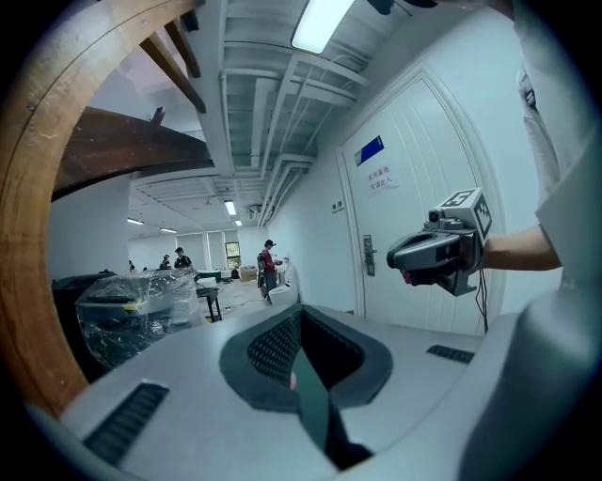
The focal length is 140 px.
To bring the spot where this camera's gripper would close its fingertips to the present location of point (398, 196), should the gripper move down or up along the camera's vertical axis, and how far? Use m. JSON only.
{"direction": "up", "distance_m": 0.317}

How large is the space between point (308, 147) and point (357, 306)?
203.9 cm

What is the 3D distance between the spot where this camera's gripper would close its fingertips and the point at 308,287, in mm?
2683

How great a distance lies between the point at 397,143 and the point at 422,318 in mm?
1159

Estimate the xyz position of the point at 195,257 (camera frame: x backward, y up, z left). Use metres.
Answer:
(-4.601, -0.808, 4.028)

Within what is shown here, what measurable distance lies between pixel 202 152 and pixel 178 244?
5.051m

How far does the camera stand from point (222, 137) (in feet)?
3.962

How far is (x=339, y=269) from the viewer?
5.222 feet

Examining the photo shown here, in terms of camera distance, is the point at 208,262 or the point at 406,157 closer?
the point at 406,157

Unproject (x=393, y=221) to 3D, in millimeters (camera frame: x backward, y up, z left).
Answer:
(-869, 106, -633)

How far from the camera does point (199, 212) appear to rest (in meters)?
3.851

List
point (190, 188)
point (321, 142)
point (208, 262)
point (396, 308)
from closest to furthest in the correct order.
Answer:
1. point (396, 308)
2. point (321, 142)
3. point (190, 188)
4. point (208, 262)

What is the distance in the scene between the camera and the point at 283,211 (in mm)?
3611

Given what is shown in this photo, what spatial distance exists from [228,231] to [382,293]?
4.766 metres

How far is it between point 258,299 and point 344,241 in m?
3.167

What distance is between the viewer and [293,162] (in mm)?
1844

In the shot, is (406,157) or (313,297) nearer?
(406,157)

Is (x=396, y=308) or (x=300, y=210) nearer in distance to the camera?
(x=396, y=308)

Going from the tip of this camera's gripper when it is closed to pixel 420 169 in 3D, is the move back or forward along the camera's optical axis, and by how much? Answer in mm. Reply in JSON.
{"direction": "forward", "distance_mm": 519}

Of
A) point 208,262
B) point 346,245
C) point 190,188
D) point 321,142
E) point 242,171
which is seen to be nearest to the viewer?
point 346,245

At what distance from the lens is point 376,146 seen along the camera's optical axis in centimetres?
87.5

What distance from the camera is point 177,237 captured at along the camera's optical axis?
14.444ft

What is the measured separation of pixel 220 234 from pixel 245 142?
3819 millimetres

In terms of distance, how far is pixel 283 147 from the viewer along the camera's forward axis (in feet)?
5.243

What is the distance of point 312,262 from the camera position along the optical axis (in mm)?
2280

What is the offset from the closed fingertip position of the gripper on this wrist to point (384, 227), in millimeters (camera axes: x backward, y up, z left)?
(-839, 118, -598)

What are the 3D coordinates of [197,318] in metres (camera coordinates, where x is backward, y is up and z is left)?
(-0.645, -0.482, 0.609)
